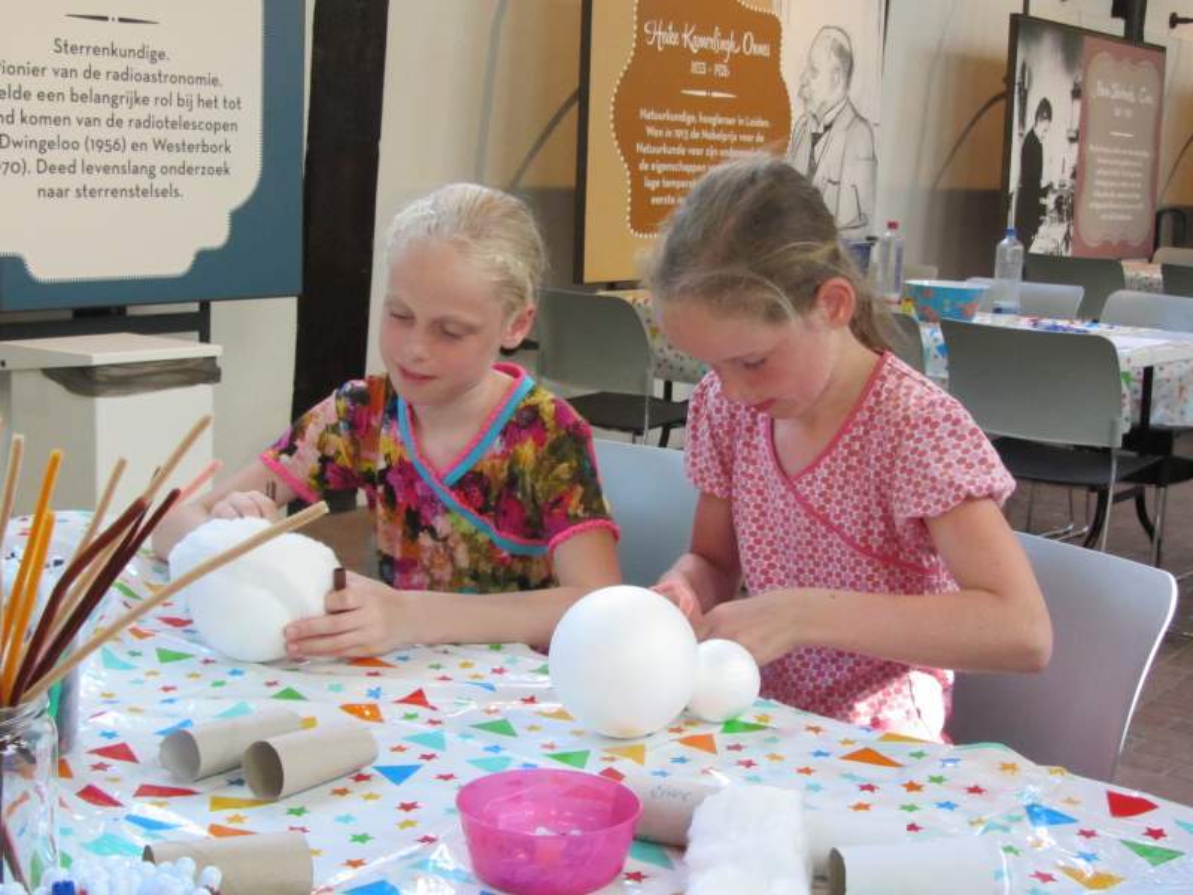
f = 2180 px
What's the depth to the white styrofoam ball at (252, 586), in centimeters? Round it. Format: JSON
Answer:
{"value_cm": 173}
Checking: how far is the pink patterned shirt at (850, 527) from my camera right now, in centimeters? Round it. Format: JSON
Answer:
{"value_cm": 198}
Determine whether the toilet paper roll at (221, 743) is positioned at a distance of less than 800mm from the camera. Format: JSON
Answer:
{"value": false}
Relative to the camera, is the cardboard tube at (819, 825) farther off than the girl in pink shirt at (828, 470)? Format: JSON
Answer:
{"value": false}
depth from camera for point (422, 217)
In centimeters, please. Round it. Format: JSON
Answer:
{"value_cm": 207}
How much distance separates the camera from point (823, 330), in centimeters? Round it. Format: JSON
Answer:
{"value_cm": 190}
